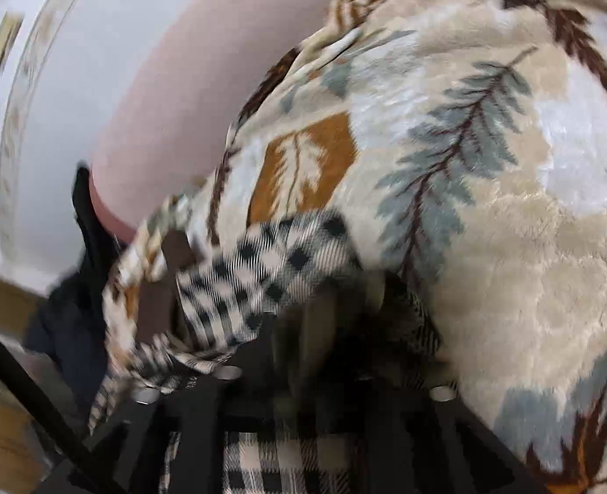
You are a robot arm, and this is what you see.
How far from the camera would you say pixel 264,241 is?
Around 19.0 cm.

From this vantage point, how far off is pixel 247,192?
Around 27.7 cm.

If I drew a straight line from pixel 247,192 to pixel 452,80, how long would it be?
Around 22.2 cm.

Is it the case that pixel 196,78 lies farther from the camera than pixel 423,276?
Yep.

